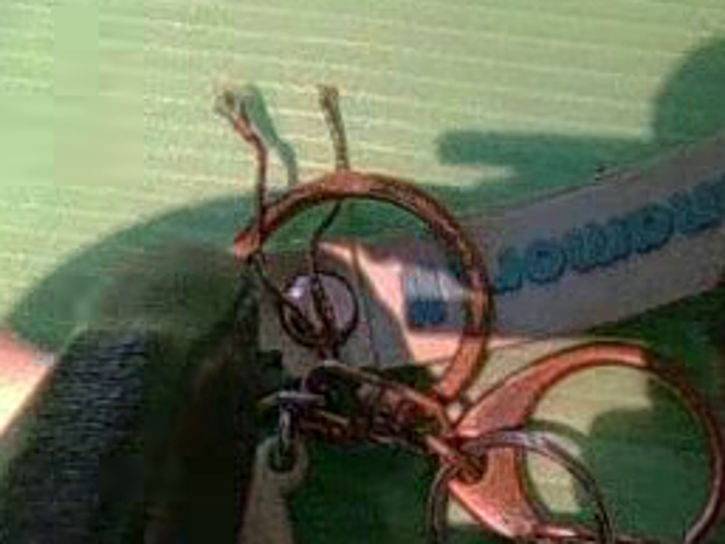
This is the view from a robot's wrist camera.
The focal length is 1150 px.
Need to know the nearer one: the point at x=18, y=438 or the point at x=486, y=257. point at x=18, y=438
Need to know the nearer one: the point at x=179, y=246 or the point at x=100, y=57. point at x=179, y=246
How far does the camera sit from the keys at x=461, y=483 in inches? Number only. 4.3
